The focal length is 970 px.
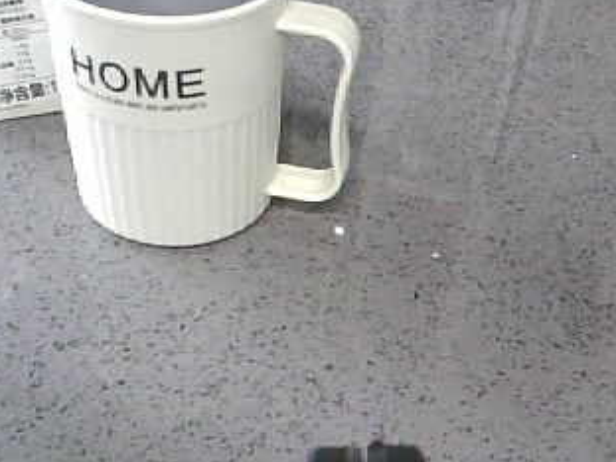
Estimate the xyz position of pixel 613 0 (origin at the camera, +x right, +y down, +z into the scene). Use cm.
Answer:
(16.6, -12.5, 53.0)

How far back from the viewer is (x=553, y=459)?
0.982ft

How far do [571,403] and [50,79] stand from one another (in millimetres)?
249

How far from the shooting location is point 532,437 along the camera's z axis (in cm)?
30.5

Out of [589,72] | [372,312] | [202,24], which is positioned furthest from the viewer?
[589,72]

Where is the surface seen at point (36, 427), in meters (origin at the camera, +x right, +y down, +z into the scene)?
(-0.083, 0.060, 0.301)

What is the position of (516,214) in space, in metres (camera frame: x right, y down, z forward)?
(0.084, -0.007, 0.390)

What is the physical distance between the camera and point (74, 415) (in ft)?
1.001

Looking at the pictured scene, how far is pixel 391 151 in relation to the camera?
0.417 m

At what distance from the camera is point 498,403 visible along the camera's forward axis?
31.5 cm

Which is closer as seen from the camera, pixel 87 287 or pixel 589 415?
pixel 589 415

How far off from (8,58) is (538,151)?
0.224m

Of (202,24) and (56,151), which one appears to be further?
(56,151)

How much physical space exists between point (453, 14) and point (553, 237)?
173 mm

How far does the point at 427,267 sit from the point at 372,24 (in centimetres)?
17.8

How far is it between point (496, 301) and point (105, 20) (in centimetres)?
16.4

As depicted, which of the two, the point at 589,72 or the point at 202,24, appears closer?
the point at 202,24

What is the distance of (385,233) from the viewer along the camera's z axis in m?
0.376

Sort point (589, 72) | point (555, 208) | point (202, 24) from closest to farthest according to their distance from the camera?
point (202, 24) → point (555, 208) → point (589, 72)

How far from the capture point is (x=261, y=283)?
35.3 centimetres

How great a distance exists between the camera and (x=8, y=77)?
0.409 meters

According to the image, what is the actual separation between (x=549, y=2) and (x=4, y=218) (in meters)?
0.309

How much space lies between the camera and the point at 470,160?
41.6cm
